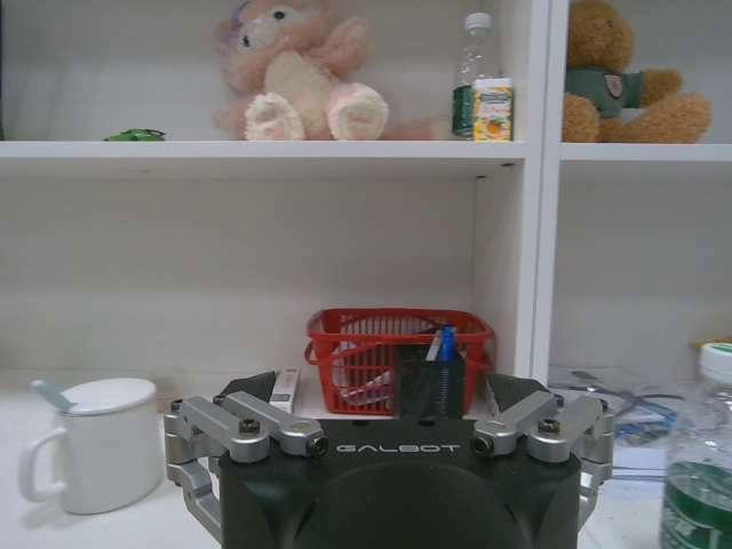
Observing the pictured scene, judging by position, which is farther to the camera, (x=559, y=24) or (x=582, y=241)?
(x=582, y=241)

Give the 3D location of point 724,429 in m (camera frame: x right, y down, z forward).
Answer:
(0.236, 0.098, 0.287)

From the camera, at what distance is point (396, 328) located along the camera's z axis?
740mm

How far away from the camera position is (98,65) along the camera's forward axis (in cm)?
71.5

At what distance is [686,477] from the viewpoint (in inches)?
11.44

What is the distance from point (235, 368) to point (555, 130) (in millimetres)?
603

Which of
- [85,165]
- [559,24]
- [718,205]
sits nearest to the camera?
[559,24]

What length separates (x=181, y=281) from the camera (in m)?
0.754

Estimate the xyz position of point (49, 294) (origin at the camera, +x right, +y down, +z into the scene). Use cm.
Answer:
(-53.4, 2.8, 76.4)

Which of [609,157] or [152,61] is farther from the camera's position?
[152,61]

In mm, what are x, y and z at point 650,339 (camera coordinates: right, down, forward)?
(486, 102, 743)

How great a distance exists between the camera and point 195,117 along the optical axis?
0.720m

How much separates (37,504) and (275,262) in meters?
0.440

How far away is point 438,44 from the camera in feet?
2.286

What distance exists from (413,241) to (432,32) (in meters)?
0.329

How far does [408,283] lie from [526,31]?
1.290 ft

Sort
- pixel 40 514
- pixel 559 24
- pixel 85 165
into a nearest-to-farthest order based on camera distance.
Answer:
1. pixel 40 514
2. pixel 559 24
3. pixel 85 165

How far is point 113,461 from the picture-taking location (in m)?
0.393

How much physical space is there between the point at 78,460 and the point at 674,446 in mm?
465

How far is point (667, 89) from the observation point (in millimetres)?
609

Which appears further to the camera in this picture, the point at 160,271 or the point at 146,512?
the point at 160,271

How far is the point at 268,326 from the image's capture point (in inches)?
29.85

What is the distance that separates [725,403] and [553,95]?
1.102ft
